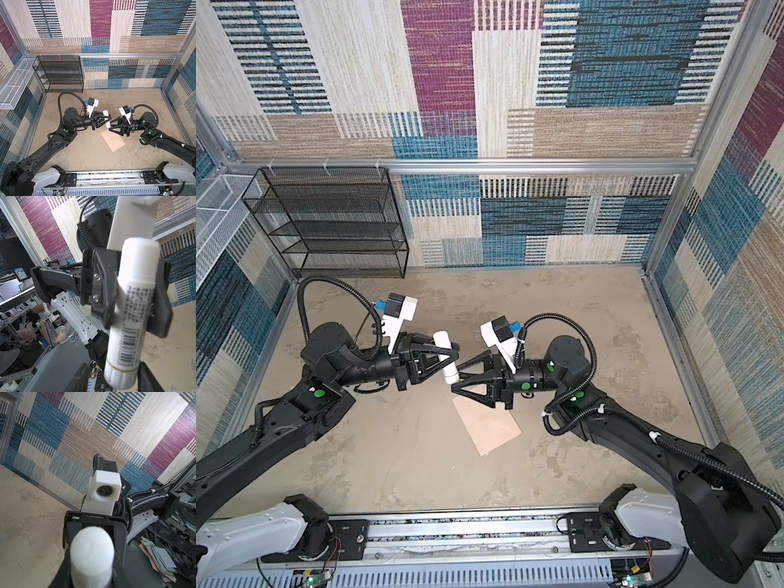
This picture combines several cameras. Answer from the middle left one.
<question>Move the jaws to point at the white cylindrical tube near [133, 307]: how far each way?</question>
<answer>right: 12 mm / up: 54 mm</answer>
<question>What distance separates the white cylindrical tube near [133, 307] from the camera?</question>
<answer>69 mm</answer>
